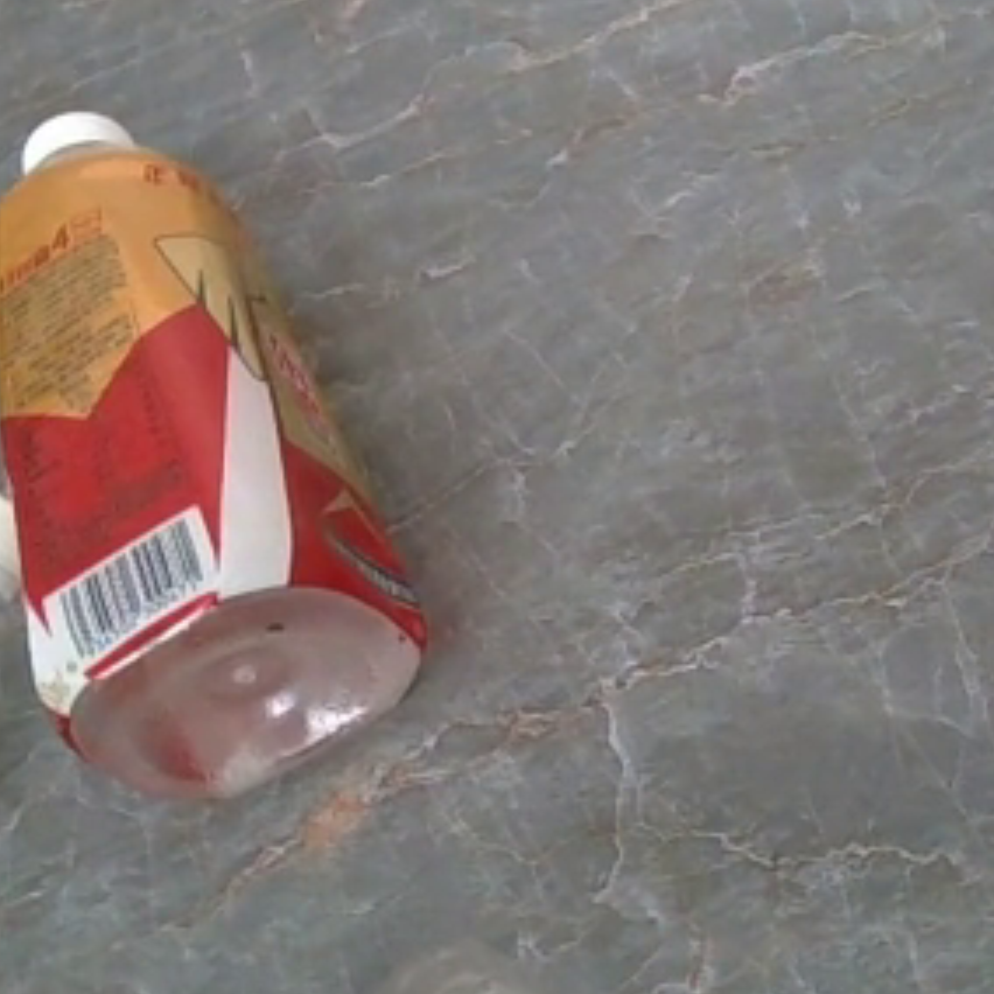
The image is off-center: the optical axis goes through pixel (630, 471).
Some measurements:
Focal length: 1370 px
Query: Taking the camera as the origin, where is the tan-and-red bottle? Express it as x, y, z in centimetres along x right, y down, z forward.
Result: (-8.4, -0.1, 25.4)
